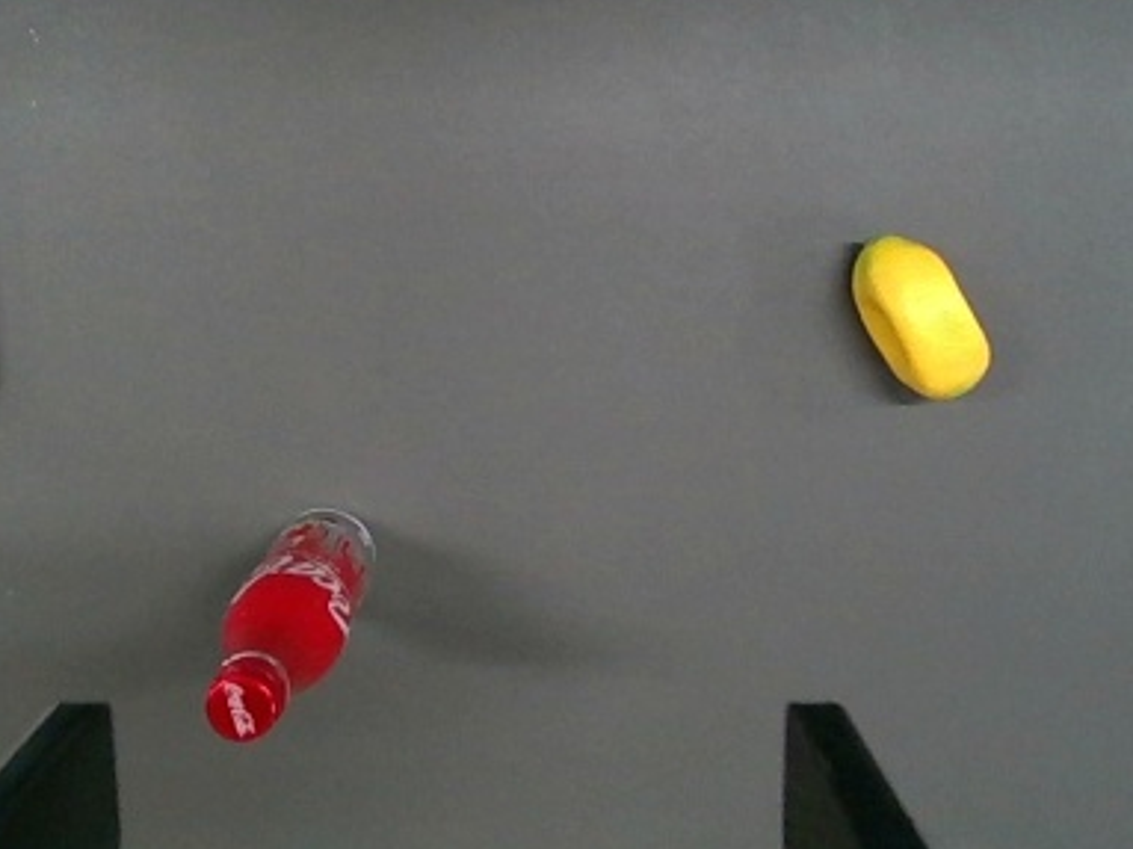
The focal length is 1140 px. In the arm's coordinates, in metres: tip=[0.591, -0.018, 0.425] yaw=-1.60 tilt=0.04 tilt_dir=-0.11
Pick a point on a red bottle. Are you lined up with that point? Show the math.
Red bottle: at (288, 622)
Going straight down, the gripper lands at: (492, 360)
Gap right in the picture ≈ -0.083 m
Gap up in the picture ≈ -0.091 m
Picture right, in the arm's axes = (cos(yaw), sin(yaw)) = (cos(-1.60), sin(-1.60)) = (-0.029, -1.000)
Picture up, in the arm's axes = (-sin(yaw), cos(yaw)) = (1.000, -0.029)
Move = gap right * picture right + gap up * picture up = -0.083 * (-0.029, -1.000) + (-0.091) * (1.000, -0.029) = (-0.089, 0.086) m
Target = tip + move = (0.591, -0.018) + (-0.089, 0.086) = (0.502, 0.068) m
Length of the move = sqrt((-0.089)^2 + 0.086^2) = 0.124 m
Lined up (within 0.02 m)? 0.124 >= 0.02, so no
